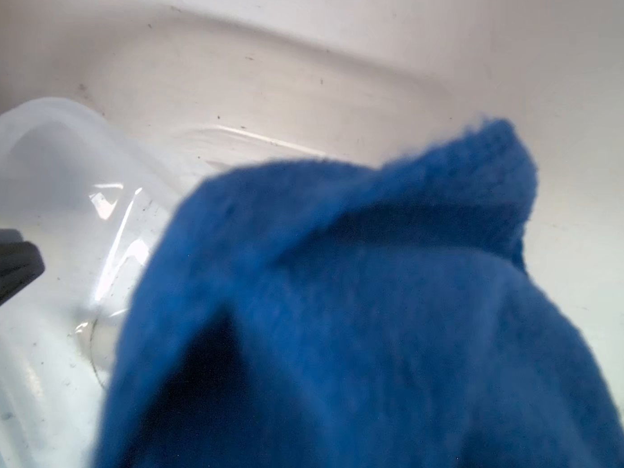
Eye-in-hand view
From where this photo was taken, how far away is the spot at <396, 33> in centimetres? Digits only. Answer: 12.8
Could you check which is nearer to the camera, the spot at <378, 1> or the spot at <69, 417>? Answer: spot at <378, 1>
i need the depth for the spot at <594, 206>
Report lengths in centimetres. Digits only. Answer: 13.7
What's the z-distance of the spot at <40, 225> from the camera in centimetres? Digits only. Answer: 16.1
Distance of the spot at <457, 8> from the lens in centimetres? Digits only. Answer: 12.4
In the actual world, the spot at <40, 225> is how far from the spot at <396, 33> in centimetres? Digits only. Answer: 18.3
